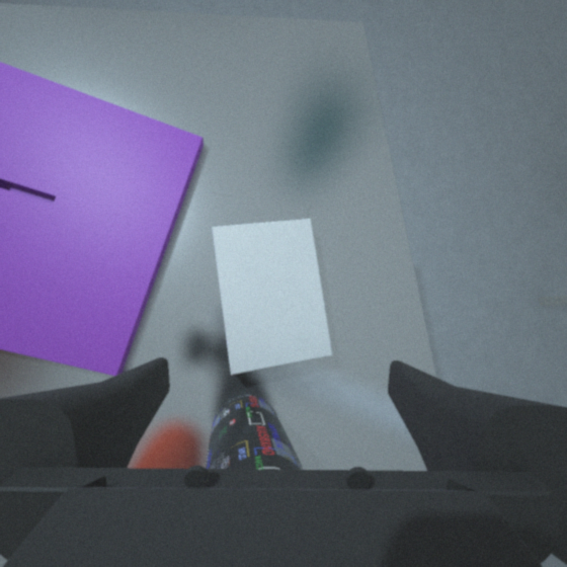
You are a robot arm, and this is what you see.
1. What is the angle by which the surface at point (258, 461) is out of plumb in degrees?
0
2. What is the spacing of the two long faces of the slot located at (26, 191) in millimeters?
7
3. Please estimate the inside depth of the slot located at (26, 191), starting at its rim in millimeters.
8
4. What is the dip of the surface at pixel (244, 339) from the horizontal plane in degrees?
0
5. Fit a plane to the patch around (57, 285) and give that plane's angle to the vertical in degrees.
90
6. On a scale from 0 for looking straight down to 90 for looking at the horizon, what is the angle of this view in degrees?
13
